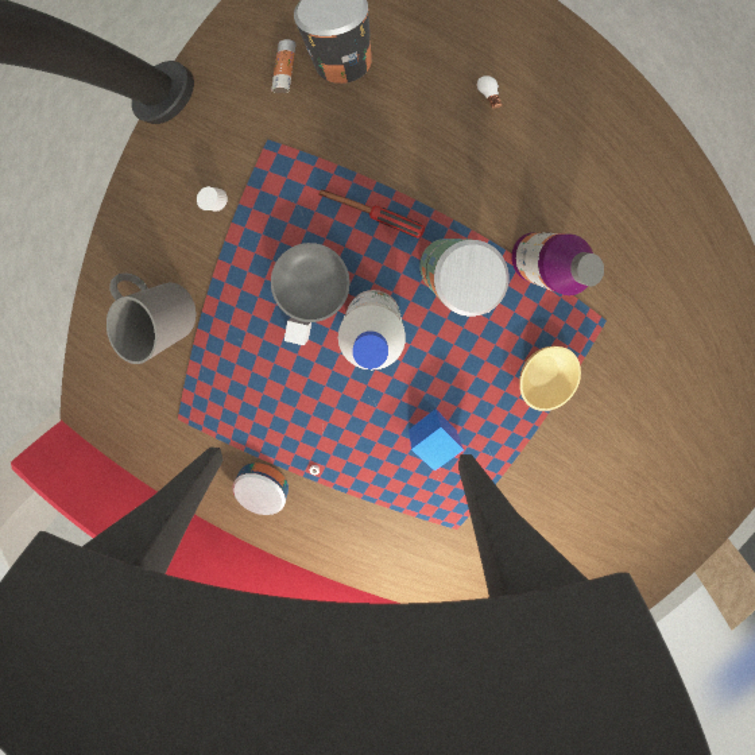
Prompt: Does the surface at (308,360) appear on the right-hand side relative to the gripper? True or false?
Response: False

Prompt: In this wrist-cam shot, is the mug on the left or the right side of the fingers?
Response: Left, judging by the image.

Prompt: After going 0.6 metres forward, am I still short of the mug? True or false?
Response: False

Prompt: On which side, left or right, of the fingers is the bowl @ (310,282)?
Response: Should be left.

